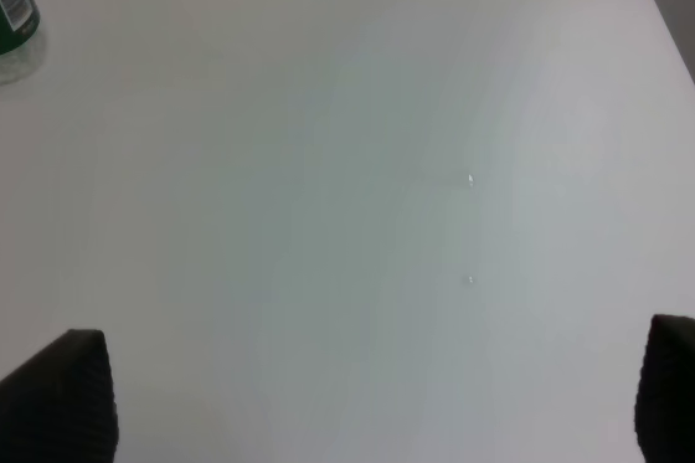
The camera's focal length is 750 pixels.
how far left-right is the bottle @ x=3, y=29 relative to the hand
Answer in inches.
Left 8.1 in.
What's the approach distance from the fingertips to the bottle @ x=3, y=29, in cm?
34.1 cm.
